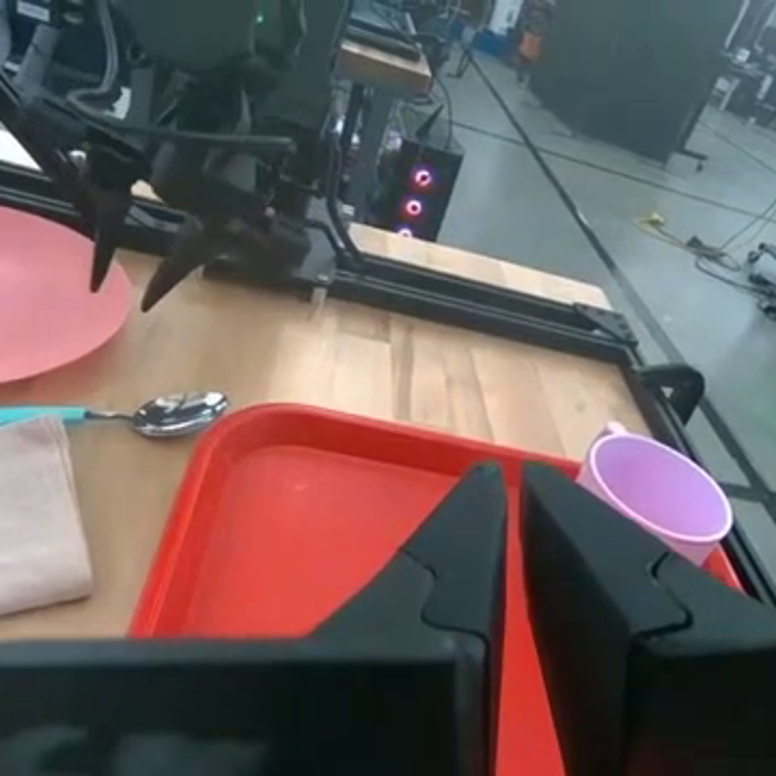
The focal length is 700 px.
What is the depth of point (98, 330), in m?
0.486
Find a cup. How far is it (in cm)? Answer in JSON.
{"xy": [641, 475], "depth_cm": 42.8}
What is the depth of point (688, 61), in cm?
493.7
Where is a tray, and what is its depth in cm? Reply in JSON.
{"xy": [315, 483], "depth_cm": 44.2}
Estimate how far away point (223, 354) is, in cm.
52.6
